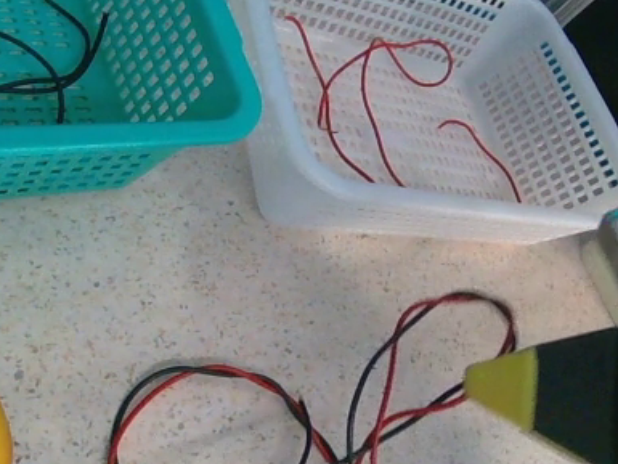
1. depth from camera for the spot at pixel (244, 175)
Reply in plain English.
Looks like 439 mm.
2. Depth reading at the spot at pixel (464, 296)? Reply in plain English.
Maybe 496 mm.
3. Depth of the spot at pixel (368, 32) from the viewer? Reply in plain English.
561 mm.
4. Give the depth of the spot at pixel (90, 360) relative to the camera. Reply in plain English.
Somewhere near 327 mm.
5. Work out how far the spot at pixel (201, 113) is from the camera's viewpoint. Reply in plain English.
Its depth is about 342 mm.
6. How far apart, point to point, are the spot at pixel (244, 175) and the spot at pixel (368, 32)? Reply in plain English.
About 211 mm.
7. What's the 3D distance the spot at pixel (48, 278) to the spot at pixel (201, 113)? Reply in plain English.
I'd say 121 mm.
